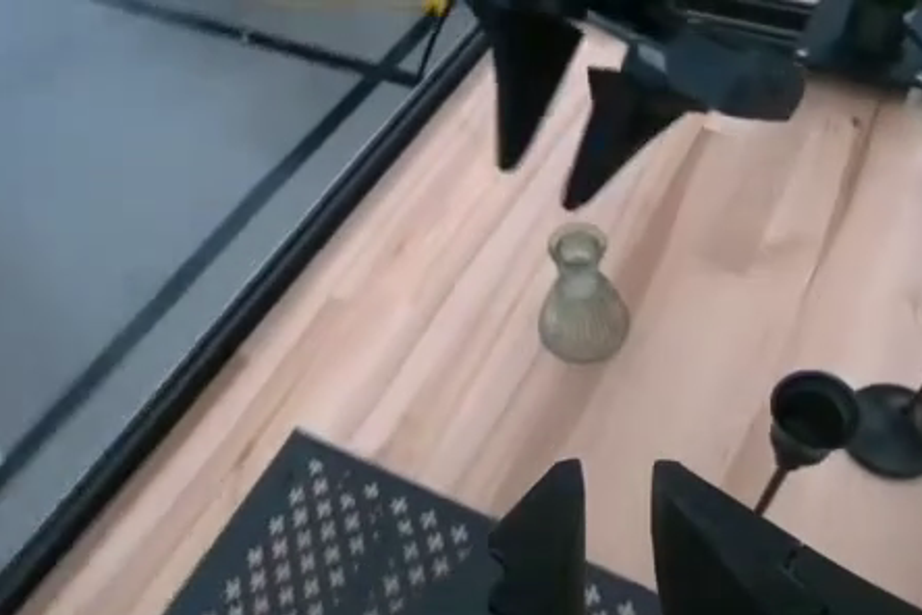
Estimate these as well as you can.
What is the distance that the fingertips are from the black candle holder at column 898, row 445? 39.0 centimetres
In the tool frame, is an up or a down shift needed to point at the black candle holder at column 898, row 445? down
